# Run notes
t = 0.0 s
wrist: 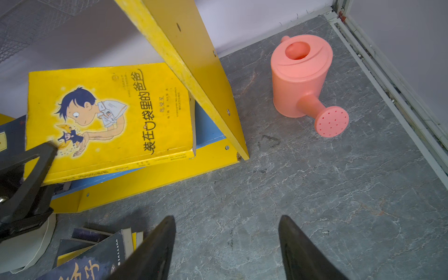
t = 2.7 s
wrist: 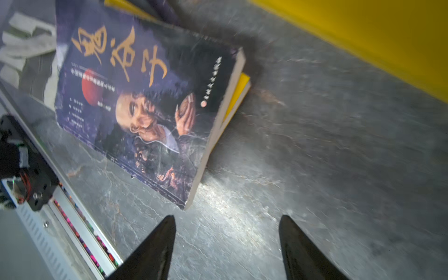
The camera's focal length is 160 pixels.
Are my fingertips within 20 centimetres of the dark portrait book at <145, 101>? yes
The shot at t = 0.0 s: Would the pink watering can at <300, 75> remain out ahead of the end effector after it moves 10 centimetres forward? yes
